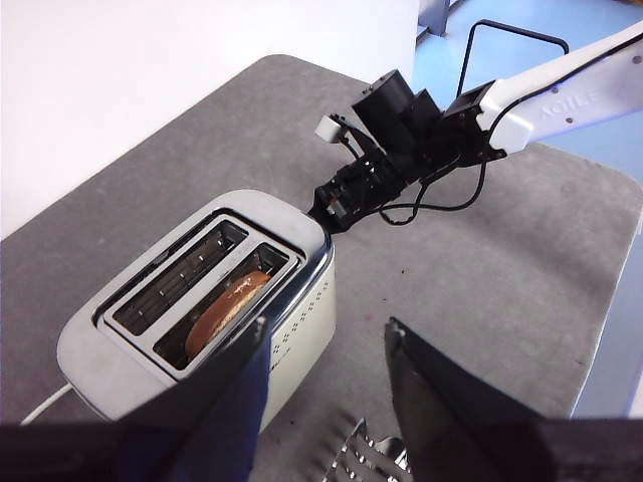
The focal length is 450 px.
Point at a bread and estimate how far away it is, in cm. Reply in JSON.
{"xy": [244, 288], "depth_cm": 41.8}
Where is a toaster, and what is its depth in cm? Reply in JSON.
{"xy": [122, 346], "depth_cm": 38.2}
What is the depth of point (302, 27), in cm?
110.5
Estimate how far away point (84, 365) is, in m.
0.37
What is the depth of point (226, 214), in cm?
48.5
